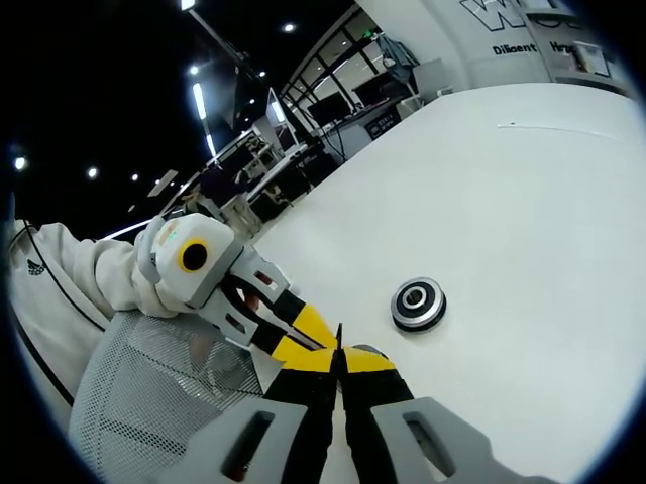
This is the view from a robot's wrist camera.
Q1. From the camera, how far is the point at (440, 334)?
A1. 13.1 centimeters

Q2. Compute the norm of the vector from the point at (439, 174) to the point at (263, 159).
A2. 398.2 centimeters

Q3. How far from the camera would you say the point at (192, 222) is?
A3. 13.6 centimeters

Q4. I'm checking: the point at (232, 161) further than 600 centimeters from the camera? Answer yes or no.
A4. No

